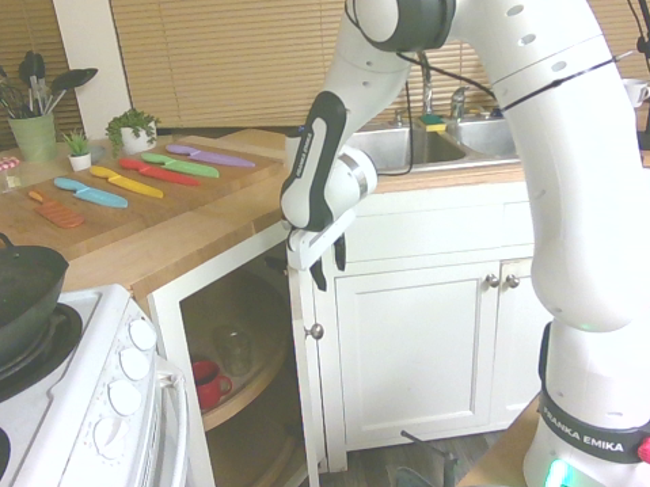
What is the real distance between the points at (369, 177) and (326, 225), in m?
0.12
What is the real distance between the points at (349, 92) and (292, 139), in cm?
21.8
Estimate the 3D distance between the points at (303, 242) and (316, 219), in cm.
15.5
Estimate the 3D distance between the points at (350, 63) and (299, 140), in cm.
23.5
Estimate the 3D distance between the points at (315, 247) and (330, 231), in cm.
5.2
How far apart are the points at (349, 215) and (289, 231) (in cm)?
17.3
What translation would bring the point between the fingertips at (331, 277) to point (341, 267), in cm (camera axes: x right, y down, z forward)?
2.1, -1.8, 1.4
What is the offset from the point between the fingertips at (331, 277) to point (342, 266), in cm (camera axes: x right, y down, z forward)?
2.3, -2.2, 0.8
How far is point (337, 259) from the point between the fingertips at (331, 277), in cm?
3.9
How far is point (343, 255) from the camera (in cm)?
113.6
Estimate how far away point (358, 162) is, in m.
0.90
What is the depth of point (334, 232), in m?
1.07
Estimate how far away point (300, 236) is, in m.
0.99
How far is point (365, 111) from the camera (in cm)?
75.1
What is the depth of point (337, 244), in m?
1.12
